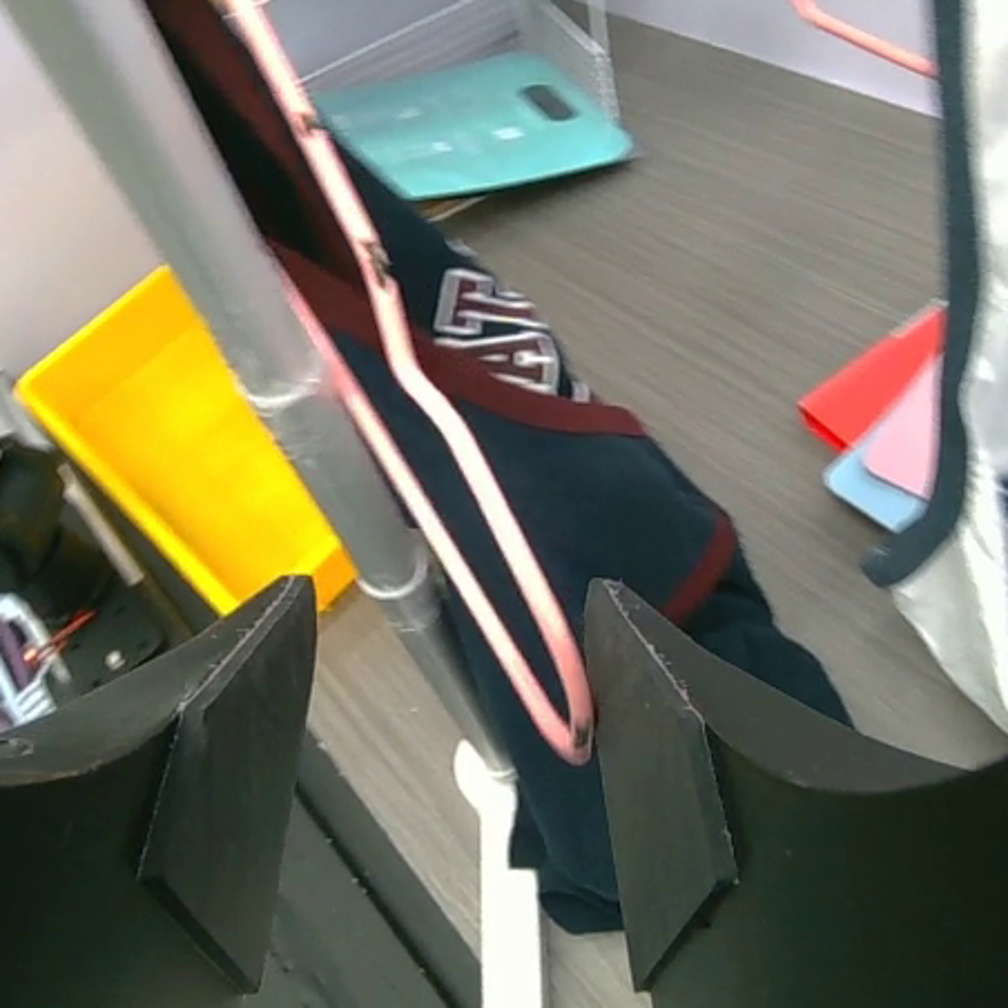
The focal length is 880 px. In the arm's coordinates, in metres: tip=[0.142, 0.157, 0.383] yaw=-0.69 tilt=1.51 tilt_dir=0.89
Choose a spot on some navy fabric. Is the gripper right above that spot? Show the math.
Navy fabric: at (601, 498)
Going straight down, the gripper lands at: (646, 944)
Gap right in the picture ≈ 0.015 m (as if seen from straight overhead; perspective puts the point's pixel left of the landing spot)
Gap up in the picture ≈ 0.152 m
Picture right, in the arm's axes = (cos(yaw), sin(yaw)) = (cos(-0.69), sin(-0.69)) = (0.771, -0.637)
Picture up, in the arm's axes = (-sin(yaw), cos(yaw)) = (0.637, 0.771)
Move = gap right × picture right + gap up × picture up = 0.015 × (0.771, -0.637) + 0.152 × (0.637, 0.771) = (0.108, 0.108) m
Target = tip + move = (0.142, 0.157) + (0.108, 0.108) = (0.250, 0.265) m
Distance to move = √(0.108² + 0.108²) = 0.153 m
Lined up (within 0.02 m)? 0.153 ≥ 0.02, so no
